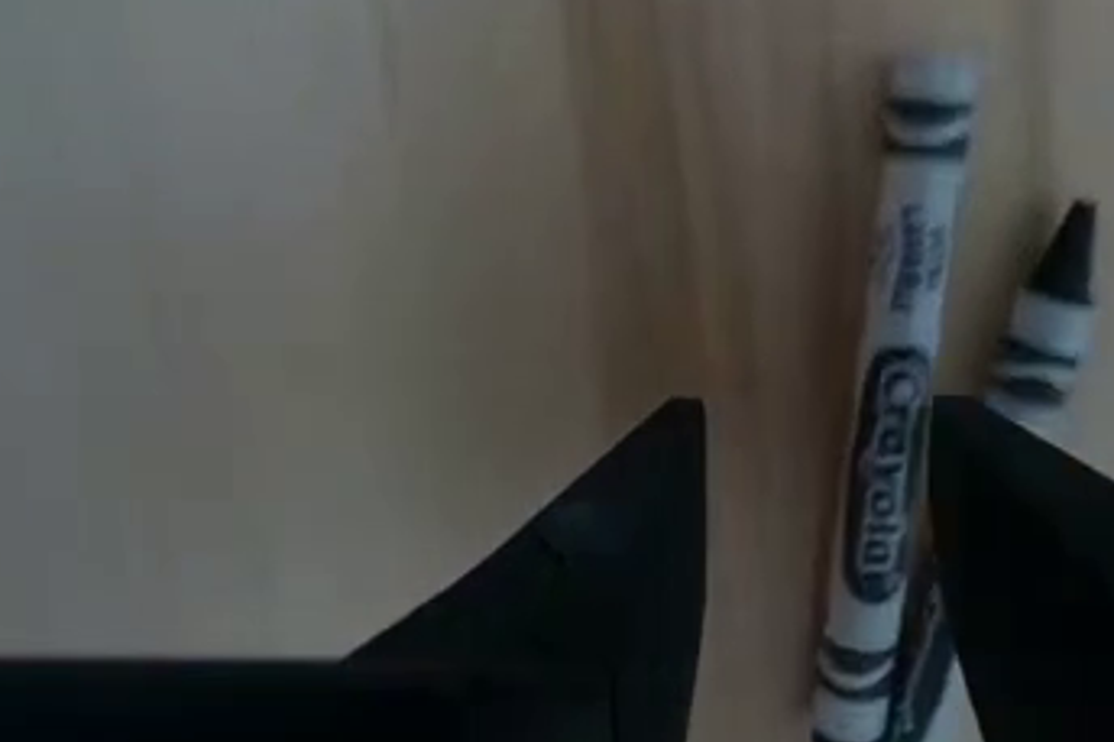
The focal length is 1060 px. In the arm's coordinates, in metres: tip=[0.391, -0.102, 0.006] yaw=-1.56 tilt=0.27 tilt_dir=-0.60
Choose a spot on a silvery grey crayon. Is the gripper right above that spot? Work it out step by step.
Silvery grey crayon: at (934, 85)
Where the gripper would land: (793, 409)
Error right in the image ≈ 0.013 m
Error up in the image ≈ 0.036 m
Image right, in the arm's axes = (cos(yaw), sin(yaw)) = (cos(-1.56), sin(-1.56)) = (0.011, -1.000)
Image up, in the arm's axes = (-sin(yaw), cos(yaw)) = (1.000, 0.011)
Move = error right × image right + error up × image up = 0.013 × (0.011, -1.000) + 0.036 × (1.000, 0.011) = (0.036, -0.013) m
New position = tip + move = (0.391, -0.102) + (0.036, -0.013) = (0.427, -0.115) m
Length of the move = √(0.036² + (-0.013)²) = 0.038 m
Lined up (within 0.02 m)? 0.038 ≥ 0.02, so no
